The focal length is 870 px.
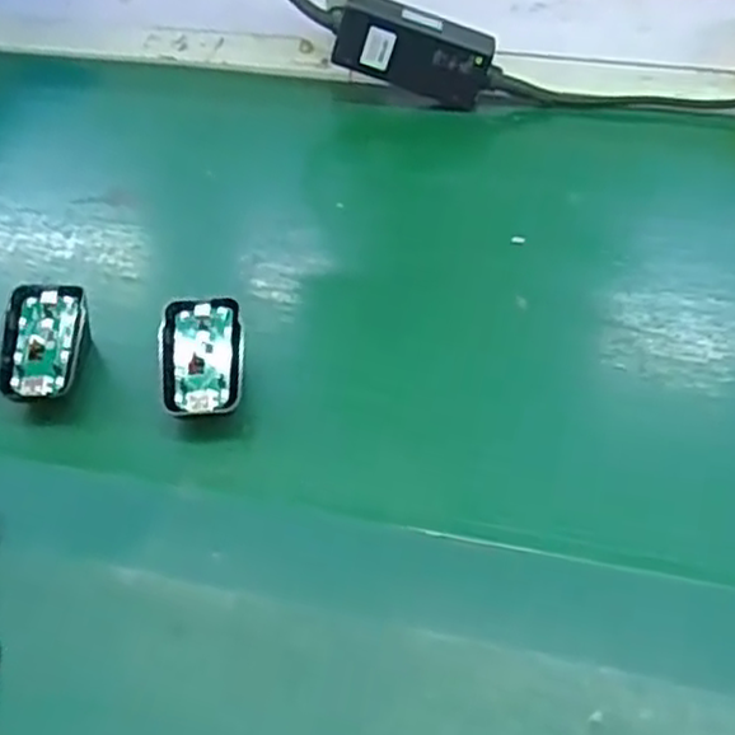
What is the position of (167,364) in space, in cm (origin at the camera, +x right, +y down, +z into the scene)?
(-10.9, -0.2, 47.4)

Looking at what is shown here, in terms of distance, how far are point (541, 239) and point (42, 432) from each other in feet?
1.439

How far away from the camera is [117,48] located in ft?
2.495

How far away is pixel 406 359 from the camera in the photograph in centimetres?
75.8

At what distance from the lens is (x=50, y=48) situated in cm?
75.9

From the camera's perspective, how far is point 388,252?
0.738 metres

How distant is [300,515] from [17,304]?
20.7cm

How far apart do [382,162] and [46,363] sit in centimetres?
35.0

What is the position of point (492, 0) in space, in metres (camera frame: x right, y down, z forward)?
(0.114, -0.334, 0.796)

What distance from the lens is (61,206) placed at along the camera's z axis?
2.055ft

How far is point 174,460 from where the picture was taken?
475 mm

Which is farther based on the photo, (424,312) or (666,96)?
(424,312)

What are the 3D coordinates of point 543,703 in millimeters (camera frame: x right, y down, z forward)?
(74, 141, 365)

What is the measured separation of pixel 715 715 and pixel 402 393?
0.436 m

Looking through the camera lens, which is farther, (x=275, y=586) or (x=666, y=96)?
(x=666, y=96)

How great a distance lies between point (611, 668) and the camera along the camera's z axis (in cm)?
37.5

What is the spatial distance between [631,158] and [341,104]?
24.4cm

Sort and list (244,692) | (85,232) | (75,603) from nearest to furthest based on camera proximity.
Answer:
(244,692) < (75,603) < (85,232)

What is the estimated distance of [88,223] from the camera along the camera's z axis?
0.608 metres

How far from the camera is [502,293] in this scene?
0.750 metres

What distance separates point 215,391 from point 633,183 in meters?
0.426

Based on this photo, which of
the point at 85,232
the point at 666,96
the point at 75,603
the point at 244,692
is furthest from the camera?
the point at 666,96

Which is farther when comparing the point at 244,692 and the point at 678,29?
the point at 678,29
